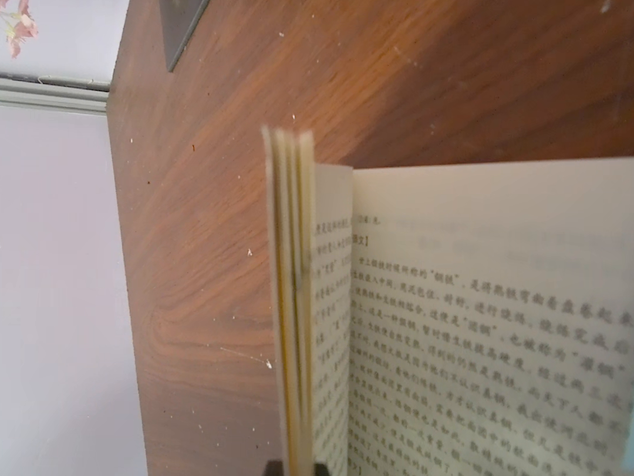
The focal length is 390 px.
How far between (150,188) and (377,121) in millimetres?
381

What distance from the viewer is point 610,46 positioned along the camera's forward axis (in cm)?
10.3

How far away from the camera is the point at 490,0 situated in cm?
12.6

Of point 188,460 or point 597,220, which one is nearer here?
point 597,220

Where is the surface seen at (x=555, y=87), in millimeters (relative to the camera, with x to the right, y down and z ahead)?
(62, -37, 113)

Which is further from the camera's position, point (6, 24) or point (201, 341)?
point (6, 24)

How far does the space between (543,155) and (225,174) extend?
0.691ft

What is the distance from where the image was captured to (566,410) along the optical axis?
0.365 ft

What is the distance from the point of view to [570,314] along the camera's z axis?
10.9 cm

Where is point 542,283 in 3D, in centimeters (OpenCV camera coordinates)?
(6.0, 1.2, 11.4)

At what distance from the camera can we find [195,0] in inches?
11.75

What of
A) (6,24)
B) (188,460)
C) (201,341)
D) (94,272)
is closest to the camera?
(201,341)

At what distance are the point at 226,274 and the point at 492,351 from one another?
20.4 cm

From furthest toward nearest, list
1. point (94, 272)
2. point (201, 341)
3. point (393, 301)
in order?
point (94, 272) → point (201, 341) → point (393, 301)

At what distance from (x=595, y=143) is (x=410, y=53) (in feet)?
0.224

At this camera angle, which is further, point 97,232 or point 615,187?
point 97,232

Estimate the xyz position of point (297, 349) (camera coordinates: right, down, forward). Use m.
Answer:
(-0.005, 0.023, 0.086)

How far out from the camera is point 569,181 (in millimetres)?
109

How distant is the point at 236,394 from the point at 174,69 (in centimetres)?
27.8

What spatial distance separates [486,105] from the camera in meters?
0.127

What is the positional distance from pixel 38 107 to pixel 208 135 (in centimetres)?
52.7

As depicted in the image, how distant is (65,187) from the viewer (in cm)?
62.7

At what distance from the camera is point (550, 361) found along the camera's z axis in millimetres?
113
